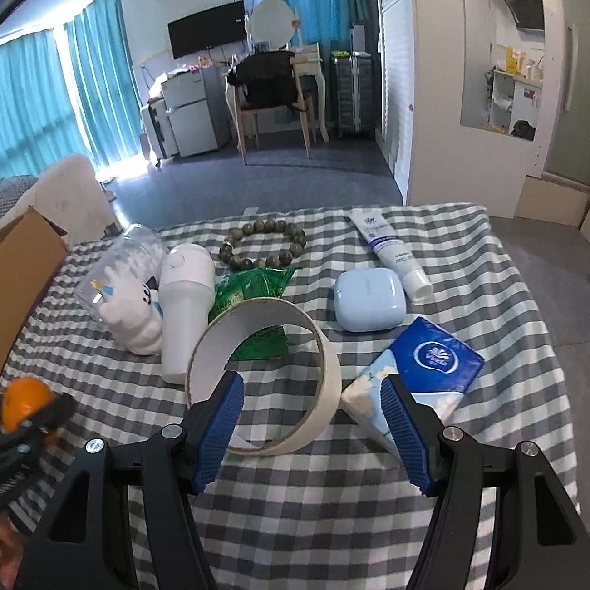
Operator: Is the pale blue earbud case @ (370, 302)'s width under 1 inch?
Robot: No.
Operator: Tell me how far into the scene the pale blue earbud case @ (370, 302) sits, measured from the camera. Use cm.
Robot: Around 18.0 centimetres.
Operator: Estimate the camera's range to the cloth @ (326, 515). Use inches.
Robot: Around 4.5 inches.
